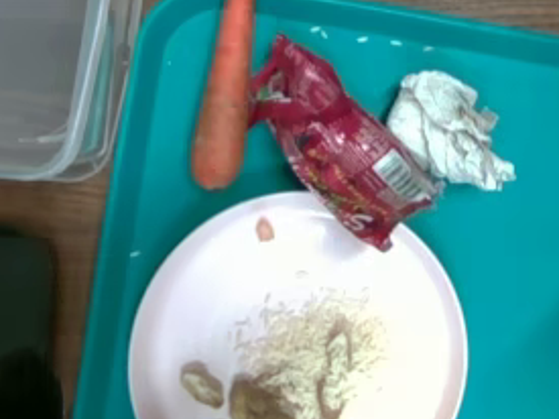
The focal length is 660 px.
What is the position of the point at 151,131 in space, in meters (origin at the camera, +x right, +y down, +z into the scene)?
(-0.071, -0.045, 0.387)

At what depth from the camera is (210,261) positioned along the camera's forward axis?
385 millimetres

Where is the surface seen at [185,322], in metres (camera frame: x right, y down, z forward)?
(-0.051, 0.062, 0.388)

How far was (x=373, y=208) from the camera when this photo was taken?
351 mm

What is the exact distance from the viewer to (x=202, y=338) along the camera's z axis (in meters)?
0.390

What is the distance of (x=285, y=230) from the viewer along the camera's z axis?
0.387m

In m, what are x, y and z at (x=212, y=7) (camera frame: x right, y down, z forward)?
(-0.038, -0.117, 0.383)

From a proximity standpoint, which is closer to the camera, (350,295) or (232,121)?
(232,121)

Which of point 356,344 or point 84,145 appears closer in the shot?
point 84,145

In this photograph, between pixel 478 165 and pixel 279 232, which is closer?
pixel 478 165

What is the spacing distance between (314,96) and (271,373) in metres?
0.158

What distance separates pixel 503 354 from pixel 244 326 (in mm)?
155

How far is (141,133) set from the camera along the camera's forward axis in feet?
1.253

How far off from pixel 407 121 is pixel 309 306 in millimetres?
120

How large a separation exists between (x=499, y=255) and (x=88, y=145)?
24.2cm

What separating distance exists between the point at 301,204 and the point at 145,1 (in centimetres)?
14.9

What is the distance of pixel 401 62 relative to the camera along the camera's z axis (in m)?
0.388

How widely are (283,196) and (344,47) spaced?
9.7cm

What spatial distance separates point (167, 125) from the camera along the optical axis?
387 mm

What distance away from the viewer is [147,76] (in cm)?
38.0

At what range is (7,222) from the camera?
392mm
